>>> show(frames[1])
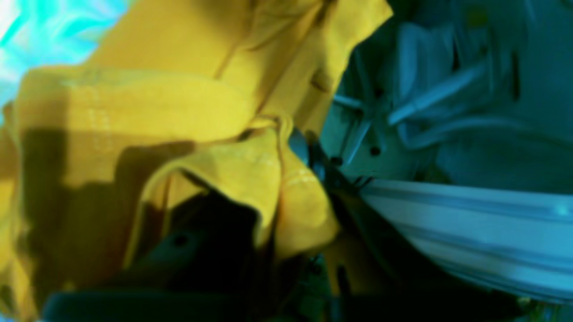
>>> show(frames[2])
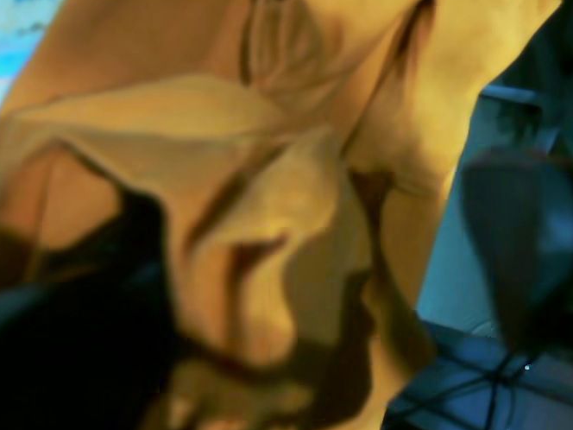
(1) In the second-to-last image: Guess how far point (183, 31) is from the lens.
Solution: 152 mm.
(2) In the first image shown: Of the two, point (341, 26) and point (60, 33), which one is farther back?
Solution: Point (341, 26).
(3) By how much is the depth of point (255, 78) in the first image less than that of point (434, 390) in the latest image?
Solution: 71 mm.
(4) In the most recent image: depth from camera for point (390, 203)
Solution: 189 mm.
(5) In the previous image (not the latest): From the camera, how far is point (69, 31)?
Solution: 127 mm.
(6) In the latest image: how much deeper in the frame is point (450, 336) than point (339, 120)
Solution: 92 mm.
